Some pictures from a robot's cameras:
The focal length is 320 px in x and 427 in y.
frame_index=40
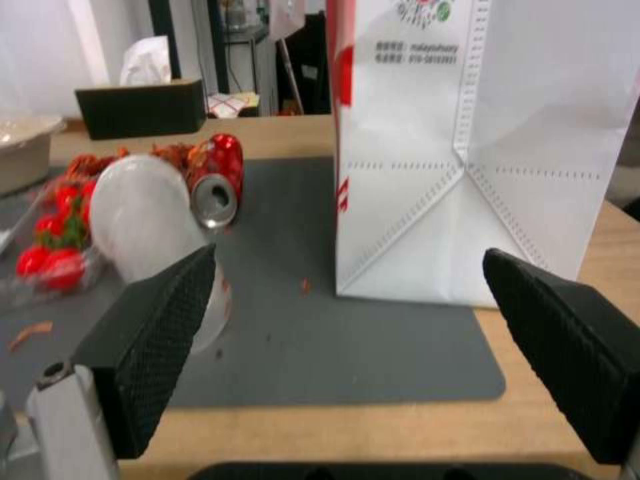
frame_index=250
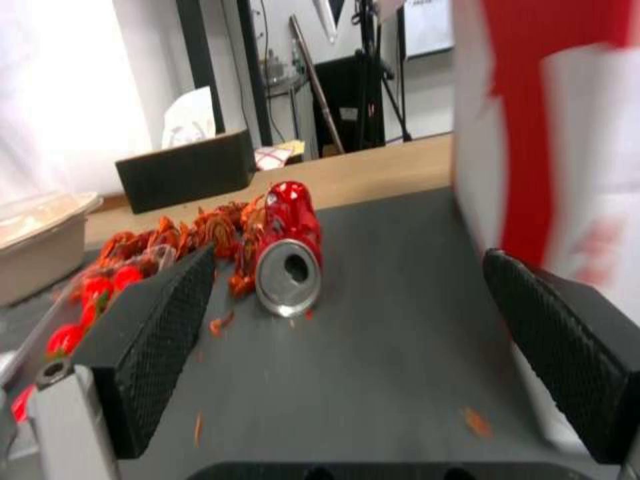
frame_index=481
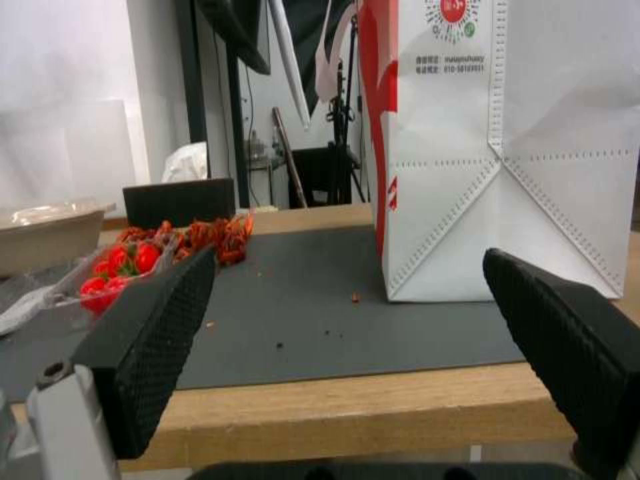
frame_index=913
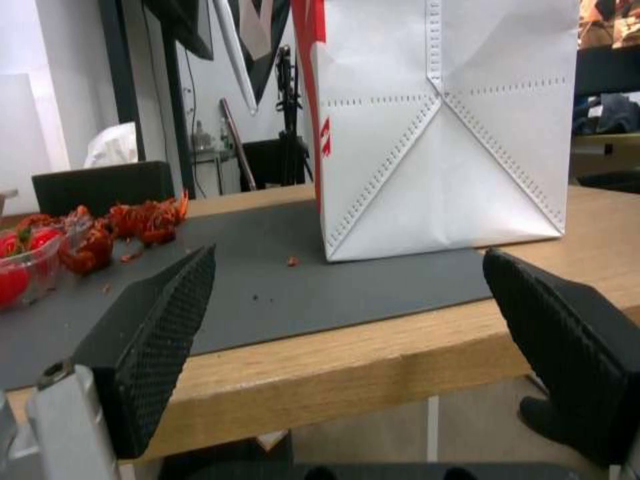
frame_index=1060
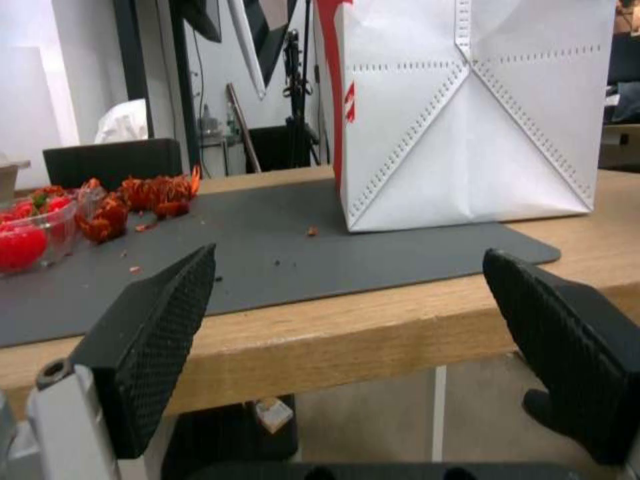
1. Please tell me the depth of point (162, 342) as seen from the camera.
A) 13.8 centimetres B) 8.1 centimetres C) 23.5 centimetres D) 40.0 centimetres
B) 8.1 centimetres
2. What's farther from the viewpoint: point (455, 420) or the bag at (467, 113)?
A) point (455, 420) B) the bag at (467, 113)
A) point (455, 420)
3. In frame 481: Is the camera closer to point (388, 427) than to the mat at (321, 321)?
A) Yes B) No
A) Yes
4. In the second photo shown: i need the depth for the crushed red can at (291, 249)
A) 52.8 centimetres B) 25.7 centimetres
B) 25.7 centimetres
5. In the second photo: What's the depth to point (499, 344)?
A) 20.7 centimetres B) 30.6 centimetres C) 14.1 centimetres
A) 20.7 centimetres
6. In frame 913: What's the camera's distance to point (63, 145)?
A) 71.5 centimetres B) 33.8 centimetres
A) 71.5 centimetres
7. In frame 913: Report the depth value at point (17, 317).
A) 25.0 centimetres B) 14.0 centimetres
A) 25.0 centimetres
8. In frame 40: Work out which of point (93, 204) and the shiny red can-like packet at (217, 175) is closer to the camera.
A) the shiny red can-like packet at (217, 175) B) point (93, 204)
B) point (93, 204)
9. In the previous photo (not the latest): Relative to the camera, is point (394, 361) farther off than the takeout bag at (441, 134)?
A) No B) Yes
A) No
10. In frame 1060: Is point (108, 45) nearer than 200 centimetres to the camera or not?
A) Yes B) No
A) Yes
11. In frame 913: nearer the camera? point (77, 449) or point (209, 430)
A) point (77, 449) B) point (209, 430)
A) point (77, 449)
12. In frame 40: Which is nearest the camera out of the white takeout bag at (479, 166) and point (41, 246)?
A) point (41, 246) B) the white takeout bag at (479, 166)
B) the white takeout bag at (479, 166)
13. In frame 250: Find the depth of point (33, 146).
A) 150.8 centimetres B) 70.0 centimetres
B) 70.0 centimetres
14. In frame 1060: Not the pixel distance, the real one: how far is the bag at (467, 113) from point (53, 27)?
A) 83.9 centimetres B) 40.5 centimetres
A) 83.9 centimetres
